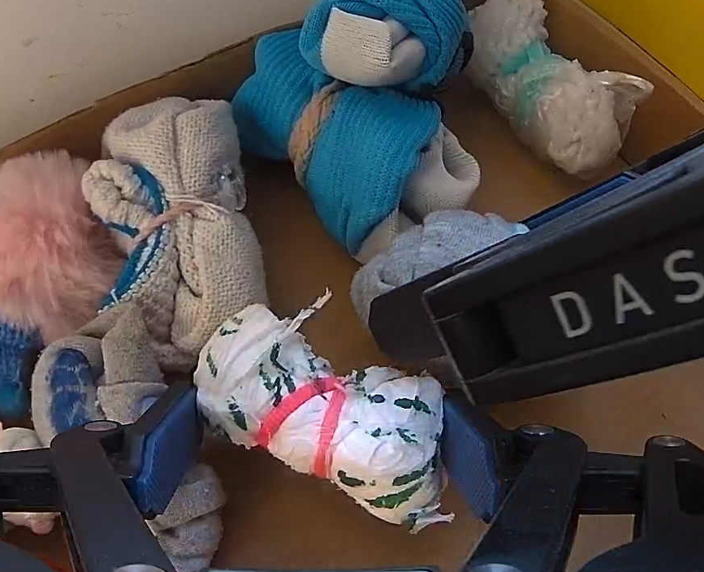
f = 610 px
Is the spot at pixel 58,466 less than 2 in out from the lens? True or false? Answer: False
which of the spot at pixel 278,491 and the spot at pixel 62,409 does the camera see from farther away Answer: The spot at pixel 278,491
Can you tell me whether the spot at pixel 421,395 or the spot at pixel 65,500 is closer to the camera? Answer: The spot at pixel 65,500
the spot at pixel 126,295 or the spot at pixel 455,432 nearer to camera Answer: The spot at pixel 455,432
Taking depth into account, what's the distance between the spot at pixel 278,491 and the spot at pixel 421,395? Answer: Around 2.9 in
